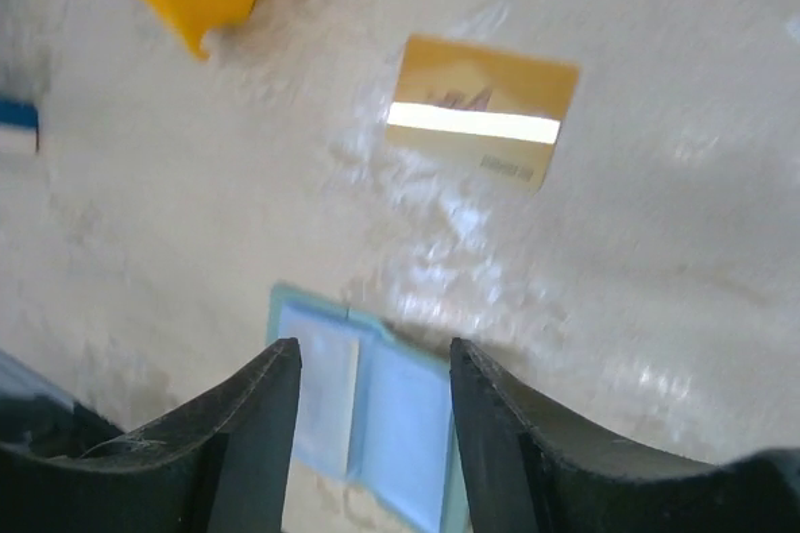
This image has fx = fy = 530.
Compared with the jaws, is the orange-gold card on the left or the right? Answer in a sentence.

To reach the orange-gold card, the hand has to go right.

